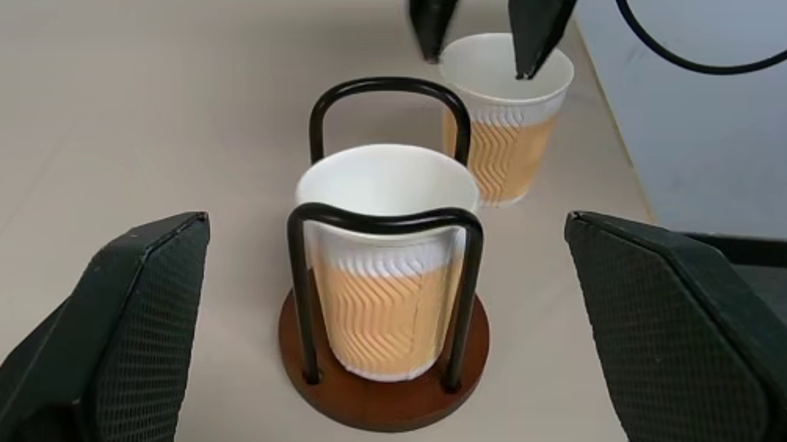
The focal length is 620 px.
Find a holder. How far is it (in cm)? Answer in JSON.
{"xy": [362, 403], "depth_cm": 27.7}
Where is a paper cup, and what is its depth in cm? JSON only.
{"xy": [513, 113], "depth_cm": 32.4}
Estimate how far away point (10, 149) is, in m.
0.437
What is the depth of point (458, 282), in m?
0.251
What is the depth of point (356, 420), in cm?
27.4
